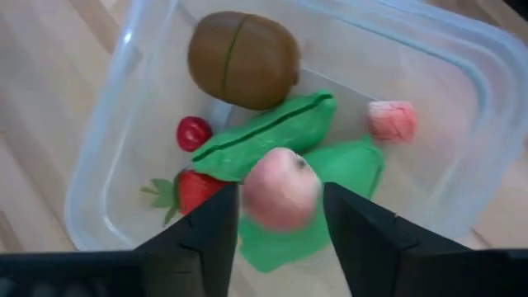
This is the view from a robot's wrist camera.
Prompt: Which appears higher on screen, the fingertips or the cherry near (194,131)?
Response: the cherry near (194,131)

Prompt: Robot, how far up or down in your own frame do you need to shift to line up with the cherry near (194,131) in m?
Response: up by 0.004 metres

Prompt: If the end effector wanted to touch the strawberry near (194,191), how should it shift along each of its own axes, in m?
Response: left by 0.057 metres, then down by 0.032 metres, then forward by 0.058 metres

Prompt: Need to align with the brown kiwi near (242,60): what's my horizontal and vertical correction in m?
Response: left by 0.023 metres, then up by 0.050 metres

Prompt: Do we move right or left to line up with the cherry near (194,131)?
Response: left

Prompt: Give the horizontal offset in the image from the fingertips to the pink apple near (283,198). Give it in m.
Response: left by 0.003 metres

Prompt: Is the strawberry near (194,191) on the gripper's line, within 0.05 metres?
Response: no

